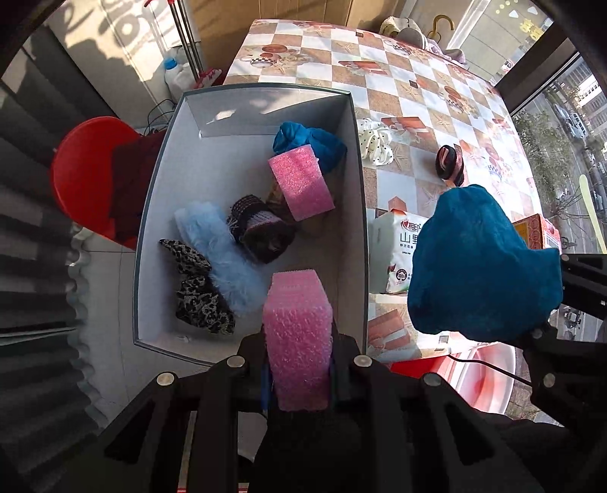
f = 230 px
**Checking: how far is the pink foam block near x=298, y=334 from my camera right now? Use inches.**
around 2.9 inches

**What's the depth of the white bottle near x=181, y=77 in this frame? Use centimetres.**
around 70.0 centimetres

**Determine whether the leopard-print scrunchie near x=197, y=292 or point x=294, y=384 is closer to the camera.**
point x=294, y=384

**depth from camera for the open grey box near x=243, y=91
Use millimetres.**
around 221 millimetres

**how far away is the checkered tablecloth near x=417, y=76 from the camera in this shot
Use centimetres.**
around 35.9 centimetres

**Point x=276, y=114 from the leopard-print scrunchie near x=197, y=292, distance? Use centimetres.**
around 24.1 centimetres

